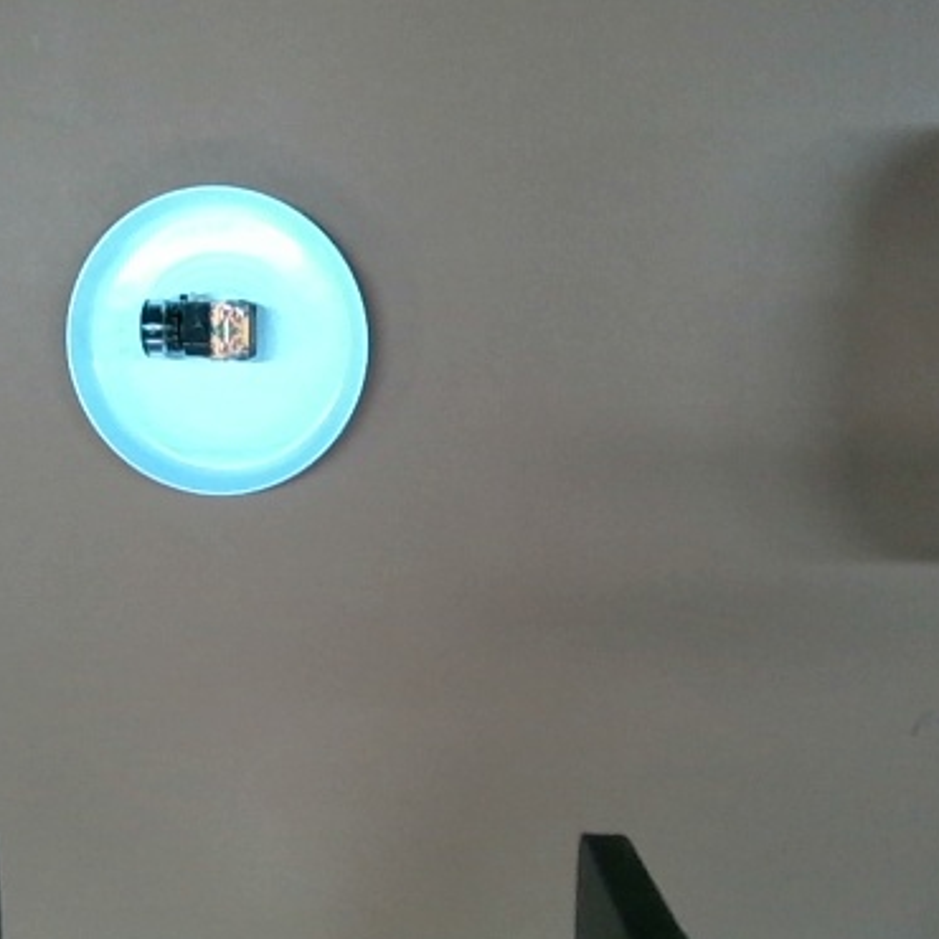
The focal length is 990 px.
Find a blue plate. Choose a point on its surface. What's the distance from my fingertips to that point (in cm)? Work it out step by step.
Where the fingertips would meet: at (289, 887), depth ≈ 16.4 cm
Blue plate: at (209, 427), depth ≈ 62.2 cm
Forward = object depth − fingertip depth = 62.2 − 16.4 = 45.8 cm
Right of the fingertips ≈ -7.9 cm
Down from the fingertips ≈ -11.8 cm
Distance = √(forward² + right² + down²) = √(45.8² + (-7.9)² + (-11.8)²) = 48.0 cm
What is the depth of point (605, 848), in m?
0.142
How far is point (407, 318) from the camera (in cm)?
60.4
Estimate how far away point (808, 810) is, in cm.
65.0
